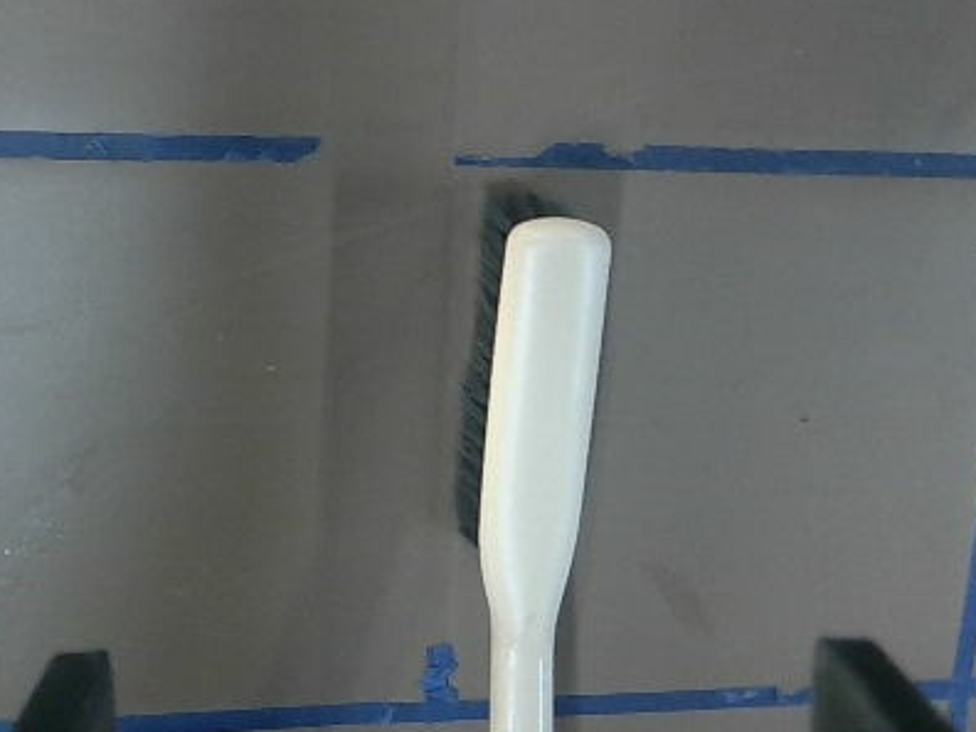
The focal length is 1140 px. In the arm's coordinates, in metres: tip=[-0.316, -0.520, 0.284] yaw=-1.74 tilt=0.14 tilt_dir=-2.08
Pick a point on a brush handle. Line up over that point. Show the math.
Brush handle: pixel (560, 260)
Where the gripper would land: (302, 295)
Error right in the picture ≈ 0.088 m
Error up in the picture ≈ 0.019 m
Picture right, in the arm's axes = (cos(yaw), sin(yaw)) = (cos(-1.74), sin(-1.74)) = (-0.168, -0.986)
Picture up, in the arm's axes = (-sin(yaw), cos(yaw)) = (0.986, -0.168)
Move = error right × picture right + error up × picture up = 0.088 × (-0.168, -0.986) + 0.019 × (0.986, -0.168) = (0.004, -0.090) m
New position = tip + move = (-0.316, -0.520) + (0.004, -0.090) = (-0.312, -0.610) m
Distance to move = √(0.004² + (-0.090)²) = 0.090 m
Lined up before the move (within 0.02 m)? 0.090 ≥ 0.02, so no
